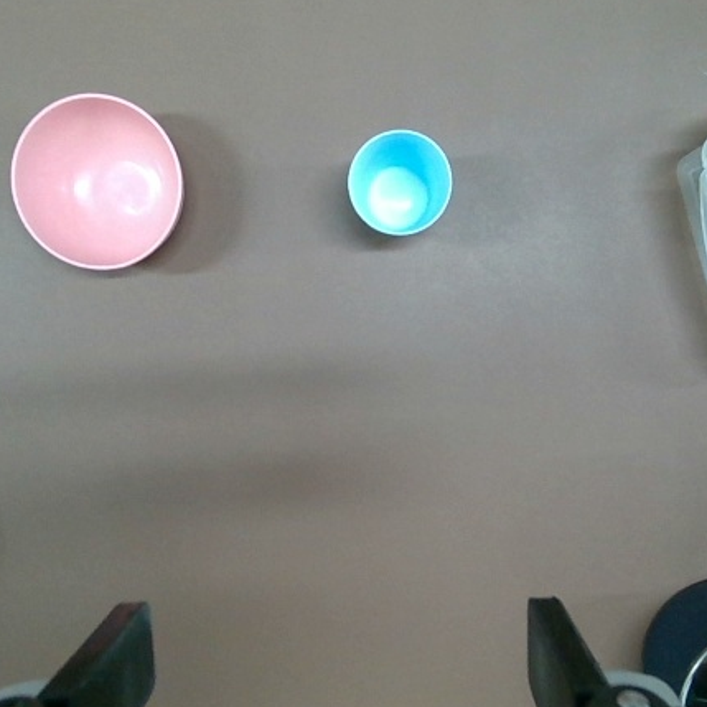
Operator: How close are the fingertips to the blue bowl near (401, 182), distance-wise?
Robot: Roughly 44.2 centimeters.
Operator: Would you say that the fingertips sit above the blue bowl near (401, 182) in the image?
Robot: No.
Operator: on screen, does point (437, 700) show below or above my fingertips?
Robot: Below.
